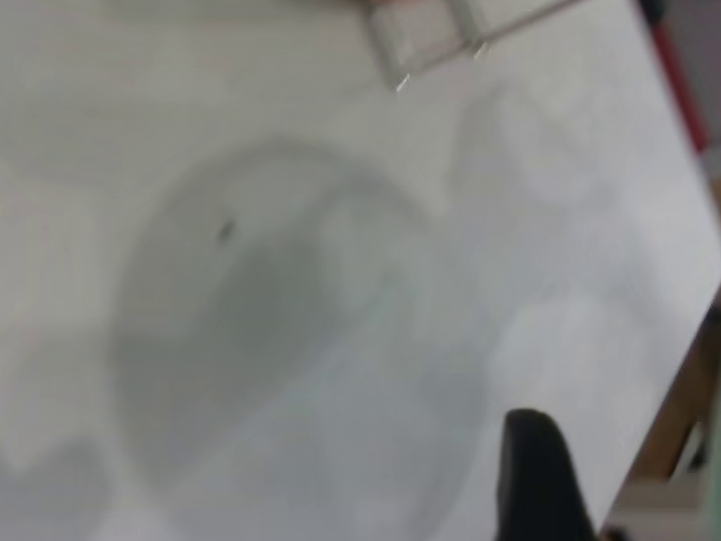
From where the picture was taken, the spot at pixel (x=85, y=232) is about 260 millimeters away.
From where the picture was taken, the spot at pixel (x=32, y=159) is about 251 millimeters away.
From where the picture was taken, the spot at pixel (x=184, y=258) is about 286 millimeters away.
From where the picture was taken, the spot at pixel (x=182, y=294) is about 284 millimeters away.
